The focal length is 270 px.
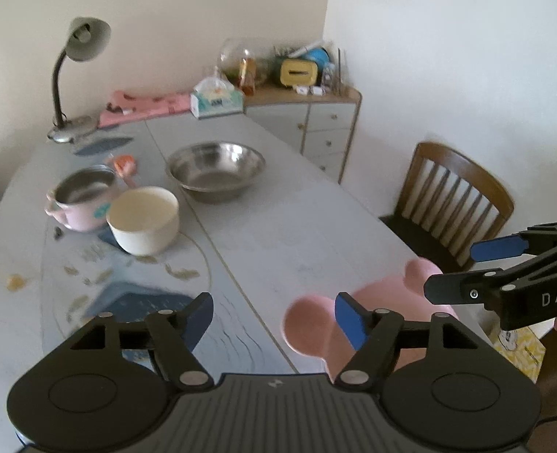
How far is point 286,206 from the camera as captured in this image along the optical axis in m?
0.50

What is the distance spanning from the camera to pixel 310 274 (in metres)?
0.39

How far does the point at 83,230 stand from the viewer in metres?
0.39

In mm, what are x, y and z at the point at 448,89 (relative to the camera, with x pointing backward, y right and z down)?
(-784, 637, -515)

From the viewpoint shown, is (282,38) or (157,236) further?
(282,38)

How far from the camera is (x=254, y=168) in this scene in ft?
1.71

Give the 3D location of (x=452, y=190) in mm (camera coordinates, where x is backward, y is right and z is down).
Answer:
(-897, 674, -143)

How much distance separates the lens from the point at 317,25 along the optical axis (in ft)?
3.69

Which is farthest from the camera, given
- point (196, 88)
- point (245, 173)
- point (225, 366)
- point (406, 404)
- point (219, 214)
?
point (196, 88)

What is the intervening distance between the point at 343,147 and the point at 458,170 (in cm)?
61.6

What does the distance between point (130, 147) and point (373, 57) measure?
1.06 metres

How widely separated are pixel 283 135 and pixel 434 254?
75.7 cm

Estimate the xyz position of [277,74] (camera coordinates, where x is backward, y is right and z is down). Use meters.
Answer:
(-1.085, -0.001, -0.677)

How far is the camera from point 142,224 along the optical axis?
1.323 feet

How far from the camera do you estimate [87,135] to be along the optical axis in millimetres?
692

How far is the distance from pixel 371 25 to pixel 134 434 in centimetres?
137.6

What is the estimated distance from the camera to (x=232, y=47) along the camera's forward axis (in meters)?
0.93

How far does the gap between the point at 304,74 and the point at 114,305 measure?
3.818 ft

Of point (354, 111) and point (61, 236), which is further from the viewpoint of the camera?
point (354, 111)

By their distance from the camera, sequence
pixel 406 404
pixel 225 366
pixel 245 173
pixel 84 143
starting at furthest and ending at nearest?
pixel 84 143, pixel 245 173, pixel 225 366, pixel 406 404

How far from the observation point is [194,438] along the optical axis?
0.04 meters
